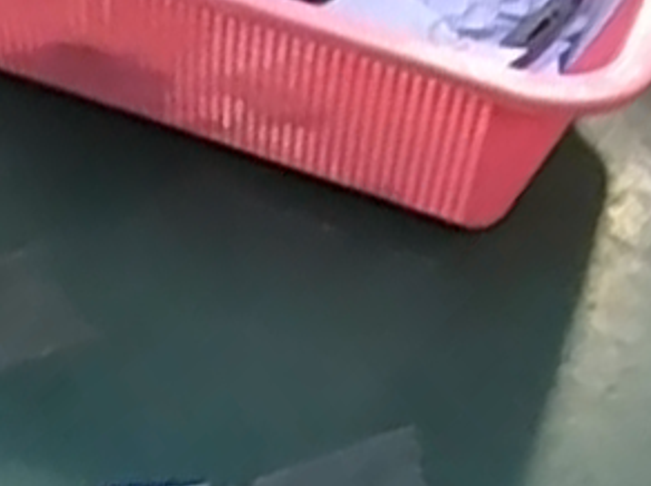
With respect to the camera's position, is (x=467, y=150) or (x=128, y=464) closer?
(x=128, y=464)

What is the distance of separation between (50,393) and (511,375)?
140mm

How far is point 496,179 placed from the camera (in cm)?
48.6

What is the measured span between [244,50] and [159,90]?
0.05 metres

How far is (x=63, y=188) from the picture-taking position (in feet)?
1.62

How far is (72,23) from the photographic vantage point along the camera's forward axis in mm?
497

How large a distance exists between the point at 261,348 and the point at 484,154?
8.9 cm

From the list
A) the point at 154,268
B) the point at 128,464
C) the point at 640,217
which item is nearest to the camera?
the point at 128,464

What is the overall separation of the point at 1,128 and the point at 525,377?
0.617ft

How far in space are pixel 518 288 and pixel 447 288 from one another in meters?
0.02

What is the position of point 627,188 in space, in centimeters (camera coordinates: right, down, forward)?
(10.4, -1.9, 55.2)

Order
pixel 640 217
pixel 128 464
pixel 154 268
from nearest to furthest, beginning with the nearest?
1. pixel 128 464
2. pixel 154 268
3. pixel 640 217

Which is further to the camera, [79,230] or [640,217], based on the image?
[640,217]

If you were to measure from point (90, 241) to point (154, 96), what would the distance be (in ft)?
0.20

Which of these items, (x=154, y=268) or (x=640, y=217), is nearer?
(x=154, y=268)

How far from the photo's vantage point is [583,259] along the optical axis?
1.709ft

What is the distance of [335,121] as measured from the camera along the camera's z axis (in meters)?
0.49

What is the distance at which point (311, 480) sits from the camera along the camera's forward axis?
1.399 feet

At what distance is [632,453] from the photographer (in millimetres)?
451

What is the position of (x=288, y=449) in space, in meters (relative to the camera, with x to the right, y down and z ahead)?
(-0.010, 0.057, 0.435)

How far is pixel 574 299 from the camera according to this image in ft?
1.67

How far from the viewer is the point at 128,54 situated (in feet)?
1.64

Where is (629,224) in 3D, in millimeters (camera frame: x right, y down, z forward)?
(101, -7, 534)
